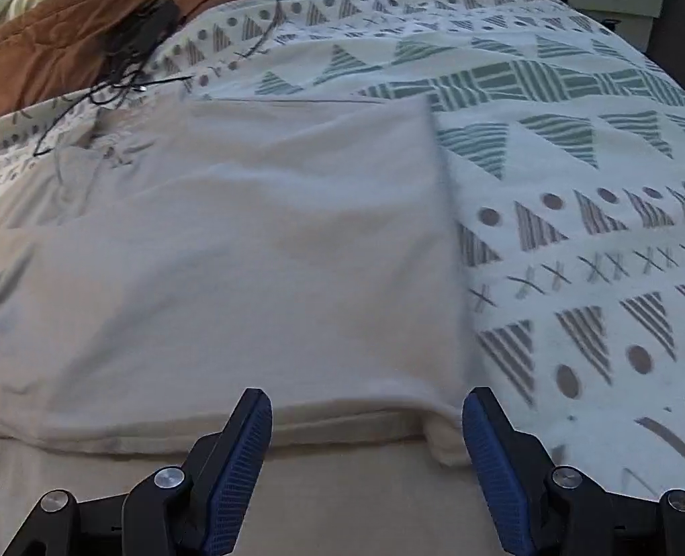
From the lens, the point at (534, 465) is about 7.5 cm away.
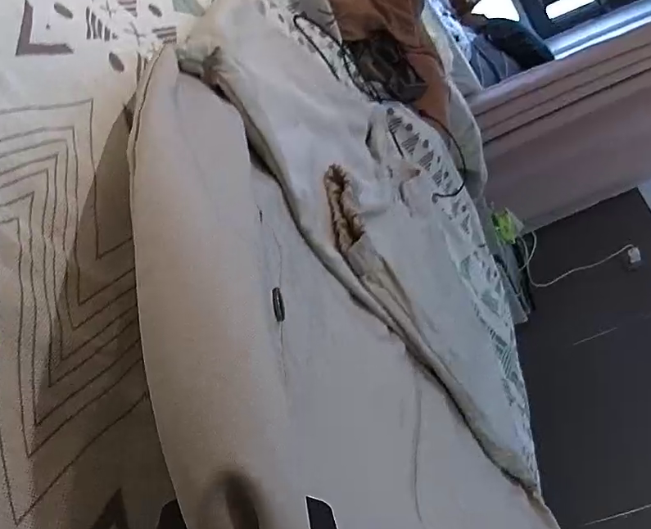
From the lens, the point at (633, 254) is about 188.8 cm away.
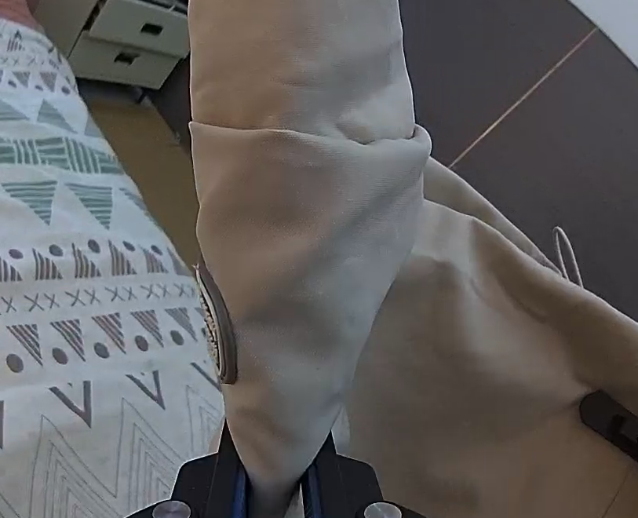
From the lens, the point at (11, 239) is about 39.0 cm away.
